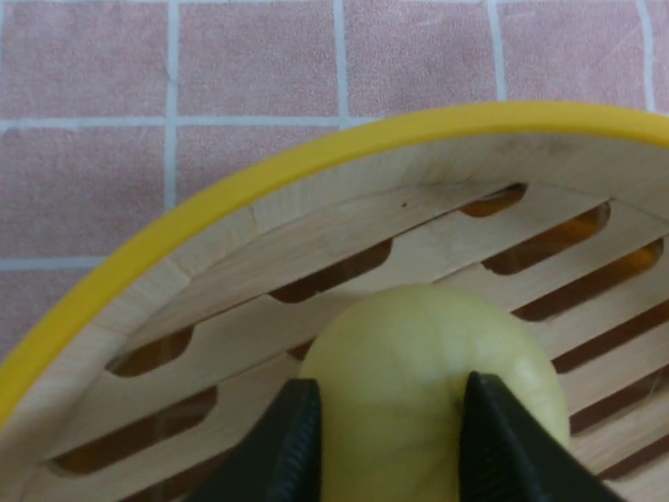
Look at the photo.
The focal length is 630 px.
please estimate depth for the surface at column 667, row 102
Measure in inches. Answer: 7.9in
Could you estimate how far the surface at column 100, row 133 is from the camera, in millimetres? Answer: 185mm
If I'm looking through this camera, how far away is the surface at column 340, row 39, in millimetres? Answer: 196mm
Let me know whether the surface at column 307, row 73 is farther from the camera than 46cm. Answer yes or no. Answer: no
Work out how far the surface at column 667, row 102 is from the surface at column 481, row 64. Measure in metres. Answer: 0.062m
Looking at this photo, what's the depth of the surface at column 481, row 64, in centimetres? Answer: 19.8cm
